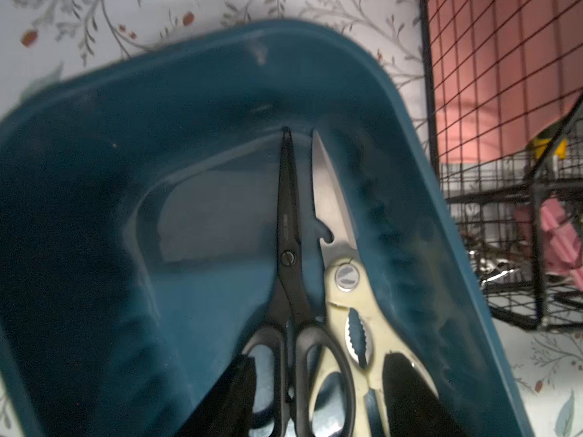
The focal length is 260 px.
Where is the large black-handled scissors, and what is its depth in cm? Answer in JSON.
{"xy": [289, 306], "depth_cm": 15.1}
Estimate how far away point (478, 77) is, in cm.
13.7
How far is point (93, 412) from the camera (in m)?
0.101
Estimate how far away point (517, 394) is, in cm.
11.2
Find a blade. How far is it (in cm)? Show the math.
Location: (333, 213)
Opposite edges: (319, 135), (340, 257)
Apparent span = sqrt((340 - 319)^2 + (257 - 135)^2) = 124 px
Real span: about 7.2 cm
Depth = focal length * real span / apparent span = 260 * 7.2 / 124 = 15.1 cm
